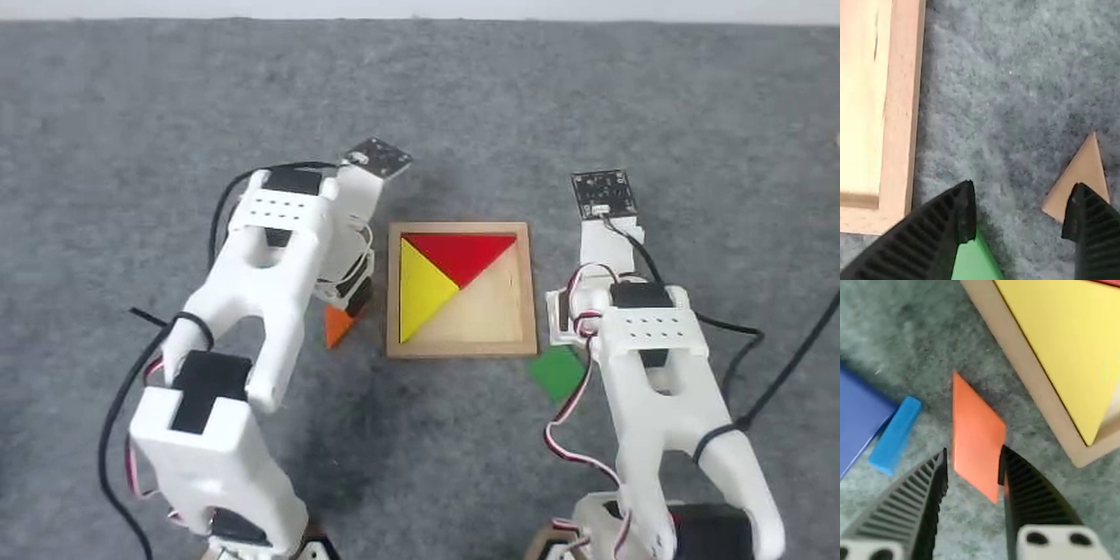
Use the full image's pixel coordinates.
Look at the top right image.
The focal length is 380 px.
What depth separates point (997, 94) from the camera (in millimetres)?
144

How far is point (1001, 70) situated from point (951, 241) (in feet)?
0.22

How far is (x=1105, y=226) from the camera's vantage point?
102 mm

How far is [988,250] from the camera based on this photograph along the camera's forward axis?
0.15m

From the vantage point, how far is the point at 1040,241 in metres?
0.15

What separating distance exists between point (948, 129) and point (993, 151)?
19mm

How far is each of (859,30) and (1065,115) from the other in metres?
0.08

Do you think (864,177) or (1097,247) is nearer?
(1097,247)

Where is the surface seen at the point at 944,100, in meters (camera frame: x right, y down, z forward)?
(-0.013, -0.015, 0.146)

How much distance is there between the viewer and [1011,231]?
0.15 m

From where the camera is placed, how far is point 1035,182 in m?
0.15

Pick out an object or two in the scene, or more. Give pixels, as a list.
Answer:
- tan triangle (1081, 180)

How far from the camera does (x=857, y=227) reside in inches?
5.68

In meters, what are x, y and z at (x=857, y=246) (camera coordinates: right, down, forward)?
(-0.048, 0.041, 0.155)

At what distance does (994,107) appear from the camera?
145mm

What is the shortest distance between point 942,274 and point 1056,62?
8.5cm
